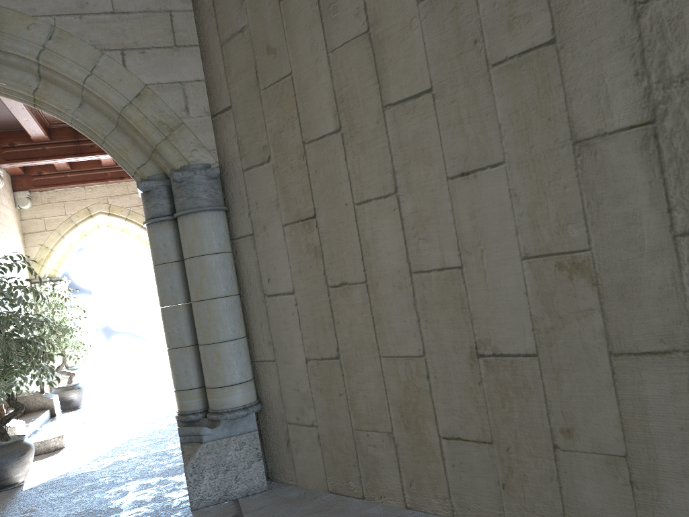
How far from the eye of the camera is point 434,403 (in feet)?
8.00

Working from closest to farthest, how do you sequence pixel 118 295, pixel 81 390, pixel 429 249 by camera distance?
pixel 429 249
pixel 81 390
pixel 118 295

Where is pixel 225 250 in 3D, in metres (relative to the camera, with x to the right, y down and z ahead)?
(-0.63, -0.19, 3.17)

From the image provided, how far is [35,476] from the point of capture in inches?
171

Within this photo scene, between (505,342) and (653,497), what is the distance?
2.19 feet

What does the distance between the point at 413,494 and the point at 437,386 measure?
1.73 feet

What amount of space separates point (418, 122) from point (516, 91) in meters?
0.42

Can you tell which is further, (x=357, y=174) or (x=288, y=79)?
(x=288, y=79)

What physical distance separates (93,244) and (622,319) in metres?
9.76

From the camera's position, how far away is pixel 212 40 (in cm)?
319

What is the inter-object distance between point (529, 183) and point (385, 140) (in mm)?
668

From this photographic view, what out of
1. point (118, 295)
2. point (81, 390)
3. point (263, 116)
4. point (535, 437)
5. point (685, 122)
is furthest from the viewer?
point (118, 295)

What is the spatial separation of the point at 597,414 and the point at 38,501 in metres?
3.35

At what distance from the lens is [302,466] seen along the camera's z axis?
3107 millimetres

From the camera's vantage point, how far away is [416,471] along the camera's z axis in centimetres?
255

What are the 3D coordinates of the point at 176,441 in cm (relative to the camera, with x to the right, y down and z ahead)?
(-132, 122, 469)

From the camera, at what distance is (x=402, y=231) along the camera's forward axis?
2.45m

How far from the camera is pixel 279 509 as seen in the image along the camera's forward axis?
2.87 m

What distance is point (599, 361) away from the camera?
1940mm

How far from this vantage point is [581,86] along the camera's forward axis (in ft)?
6.15

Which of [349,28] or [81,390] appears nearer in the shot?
[349,28]

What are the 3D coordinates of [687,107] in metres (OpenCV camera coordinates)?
(0.97, -0.50, 1.68)

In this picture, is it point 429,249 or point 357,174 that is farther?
point 357,174
